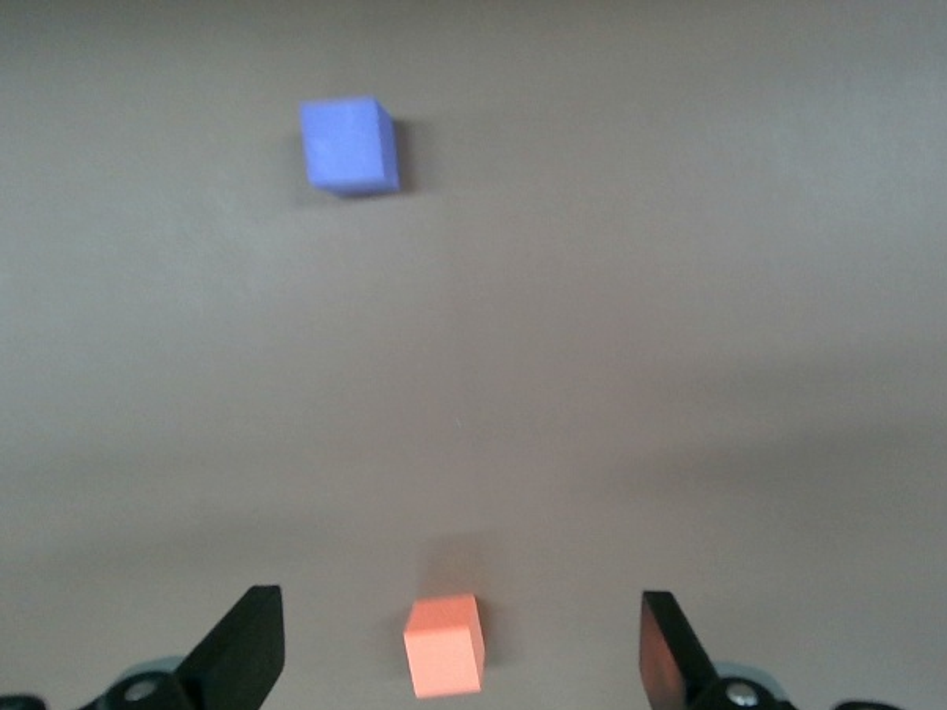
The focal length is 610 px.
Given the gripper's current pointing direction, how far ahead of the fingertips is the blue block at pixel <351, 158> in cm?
33.4
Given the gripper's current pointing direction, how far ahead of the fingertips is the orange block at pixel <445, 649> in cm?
36.3
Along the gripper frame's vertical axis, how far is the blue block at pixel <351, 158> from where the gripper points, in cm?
19.5 up
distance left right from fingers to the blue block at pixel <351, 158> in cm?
10.7 left
